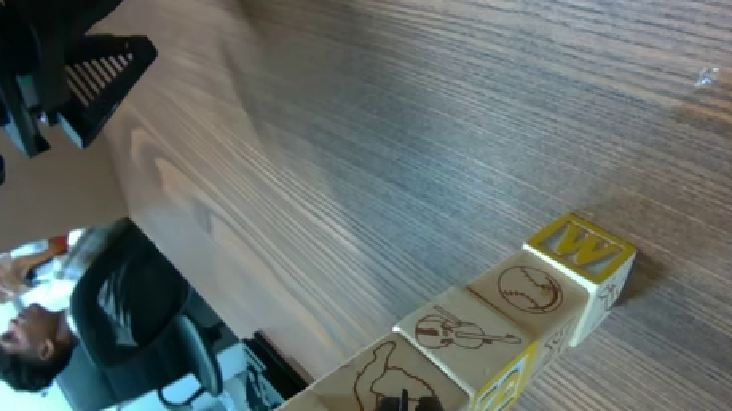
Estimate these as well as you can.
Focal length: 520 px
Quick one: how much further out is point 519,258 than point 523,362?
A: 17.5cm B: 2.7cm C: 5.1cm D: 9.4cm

B

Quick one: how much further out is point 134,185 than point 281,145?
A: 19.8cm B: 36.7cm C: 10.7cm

B

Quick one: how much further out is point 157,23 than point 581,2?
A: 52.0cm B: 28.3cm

B

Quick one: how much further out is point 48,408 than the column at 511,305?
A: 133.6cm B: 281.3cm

B

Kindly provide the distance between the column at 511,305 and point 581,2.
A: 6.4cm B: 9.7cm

B

